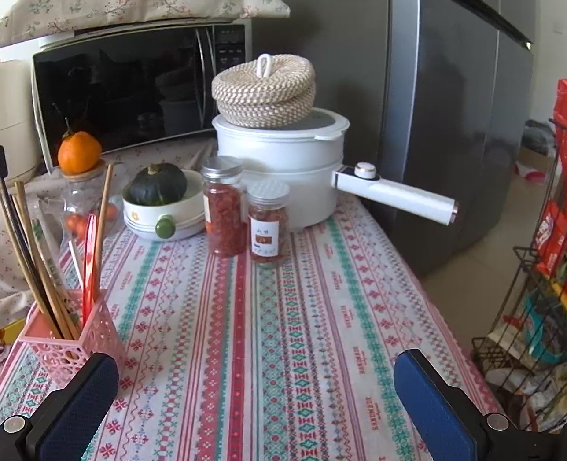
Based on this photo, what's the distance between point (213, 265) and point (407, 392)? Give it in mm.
423 mm

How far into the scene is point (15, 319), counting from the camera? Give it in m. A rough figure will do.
0.55 m

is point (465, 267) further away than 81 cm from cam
Yes

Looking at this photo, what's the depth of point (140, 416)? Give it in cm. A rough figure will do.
27 cm

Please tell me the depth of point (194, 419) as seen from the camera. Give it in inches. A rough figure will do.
11 in

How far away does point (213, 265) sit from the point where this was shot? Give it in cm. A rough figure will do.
49 cm

